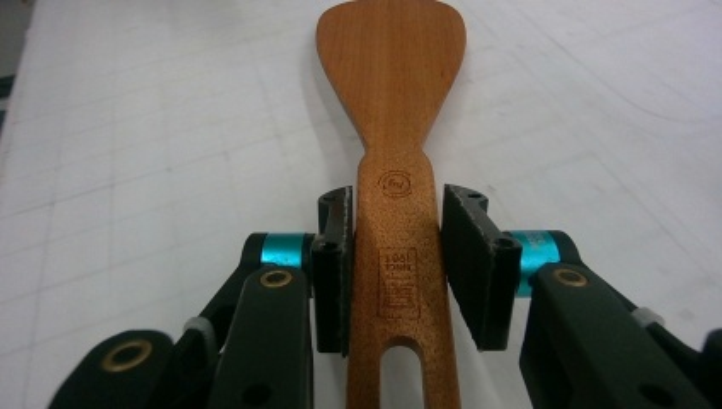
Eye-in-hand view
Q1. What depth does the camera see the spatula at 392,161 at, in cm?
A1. About 11.6 centimetres.

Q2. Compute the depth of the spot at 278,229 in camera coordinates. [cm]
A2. About 13.9 centimetres.

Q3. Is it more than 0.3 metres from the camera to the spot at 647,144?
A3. No.

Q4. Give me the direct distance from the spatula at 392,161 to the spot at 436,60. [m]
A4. About 0.081 metres.

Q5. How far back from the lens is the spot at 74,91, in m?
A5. About 0.190 metres.

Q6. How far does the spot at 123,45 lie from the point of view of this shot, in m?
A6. About 0.211 metres.

